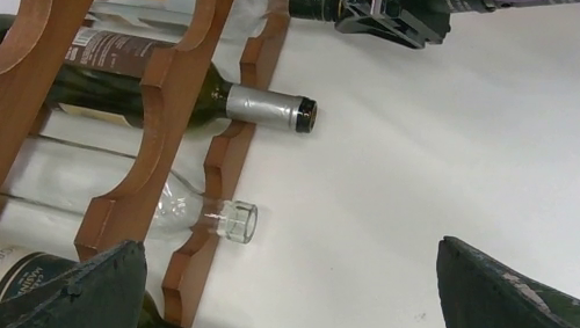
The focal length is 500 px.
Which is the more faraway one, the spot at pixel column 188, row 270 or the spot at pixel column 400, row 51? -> spot at pixel column 400, row 51
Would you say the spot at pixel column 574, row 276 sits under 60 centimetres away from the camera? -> yes
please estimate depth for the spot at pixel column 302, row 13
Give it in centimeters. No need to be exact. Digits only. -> 42
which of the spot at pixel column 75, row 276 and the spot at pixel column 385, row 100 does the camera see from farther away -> spot at pixel column 385, row 100
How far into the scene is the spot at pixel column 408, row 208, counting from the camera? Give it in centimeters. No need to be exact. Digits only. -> 38
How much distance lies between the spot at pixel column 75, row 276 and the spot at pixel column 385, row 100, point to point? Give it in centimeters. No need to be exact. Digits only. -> 35
